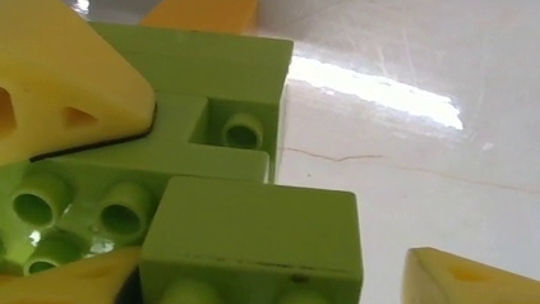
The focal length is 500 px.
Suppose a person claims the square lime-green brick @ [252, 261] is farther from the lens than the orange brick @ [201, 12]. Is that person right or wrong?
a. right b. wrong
b. wrong
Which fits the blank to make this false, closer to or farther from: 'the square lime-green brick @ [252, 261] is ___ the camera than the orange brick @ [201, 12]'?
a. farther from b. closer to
a. farther from
